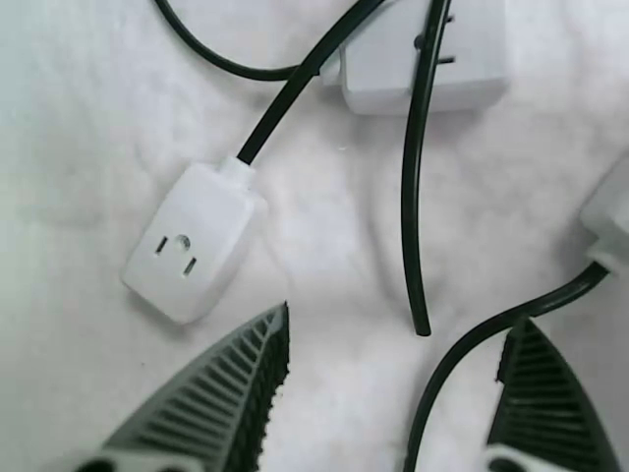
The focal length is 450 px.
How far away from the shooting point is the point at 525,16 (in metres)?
0.12

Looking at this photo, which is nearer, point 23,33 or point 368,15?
point 368,15

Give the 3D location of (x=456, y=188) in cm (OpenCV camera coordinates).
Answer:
(4.4, -1.2, 13.1)

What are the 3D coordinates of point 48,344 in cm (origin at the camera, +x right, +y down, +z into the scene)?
(-9.0, 4.0, 15.6)

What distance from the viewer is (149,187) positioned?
146mm

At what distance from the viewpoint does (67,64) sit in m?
0.15

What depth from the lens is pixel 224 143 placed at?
0.464 ft

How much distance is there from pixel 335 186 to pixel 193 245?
0.05 m

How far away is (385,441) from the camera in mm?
141

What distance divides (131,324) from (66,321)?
2.4 centimetres

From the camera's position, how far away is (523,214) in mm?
129

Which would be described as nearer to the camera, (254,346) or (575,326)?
(254,346)

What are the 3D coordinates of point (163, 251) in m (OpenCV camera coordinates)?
(-0.041, 0.006, 0.129)

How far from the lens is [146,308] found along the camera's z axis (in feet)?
0.49

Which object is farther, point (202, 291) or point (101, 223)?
point (101, 223)

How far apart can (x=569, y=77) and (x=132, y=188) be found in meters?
0.14

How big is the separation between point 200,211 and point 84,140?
0.06 metres

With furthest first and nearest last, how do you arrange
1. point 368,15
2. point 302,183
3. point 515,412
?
1. point 302,183
2. point 368,15
3. point 515,412

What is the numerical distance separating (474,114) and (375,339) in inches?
2.86

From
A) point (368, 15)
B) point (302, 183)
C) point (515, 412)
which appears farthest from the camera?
point (302, 183)

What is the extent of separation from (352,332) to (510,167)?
2.65 inches

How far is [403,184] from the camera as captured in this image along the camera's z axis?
0.12 meters

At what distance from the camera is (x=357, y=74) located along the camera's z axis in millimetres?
118
